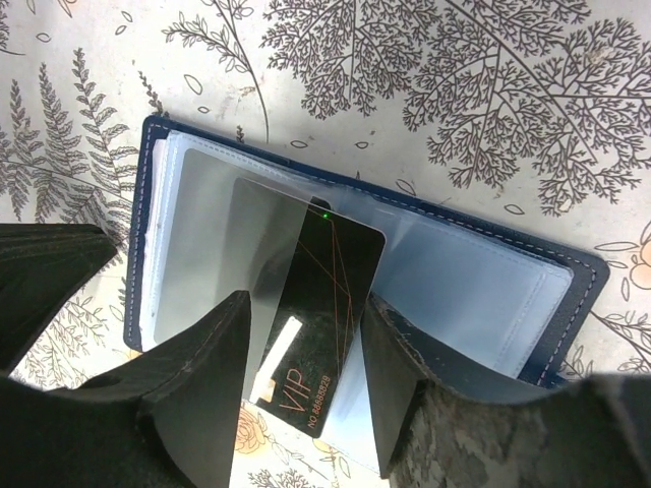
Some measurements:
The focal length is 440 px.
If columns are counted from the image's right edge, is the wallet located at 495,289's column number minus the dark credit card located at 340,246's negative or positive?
negative

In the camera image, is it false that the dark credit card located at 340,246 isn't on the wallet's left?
yes

